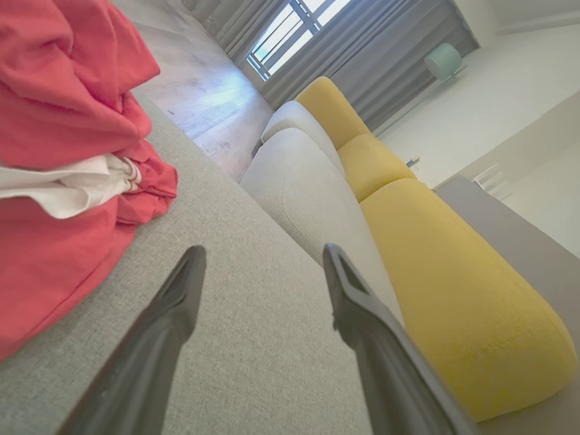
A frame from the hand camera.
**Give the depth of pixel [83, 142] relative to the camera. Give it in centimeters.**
Approximately 14.8 cm.

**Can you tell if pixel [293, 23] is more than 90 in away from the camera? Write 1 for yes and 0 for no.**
1

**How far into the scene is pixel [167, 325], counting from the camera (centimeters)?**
Approximately 6.9 cm.

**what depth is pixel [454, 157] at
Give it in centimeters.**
Approximately 206.1 cm.

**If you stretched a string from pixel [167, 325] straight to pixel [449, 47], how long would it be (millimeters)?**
Approximately 3566 mm.

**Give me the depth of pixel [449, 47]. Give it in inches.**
Approximately 113.2 in.

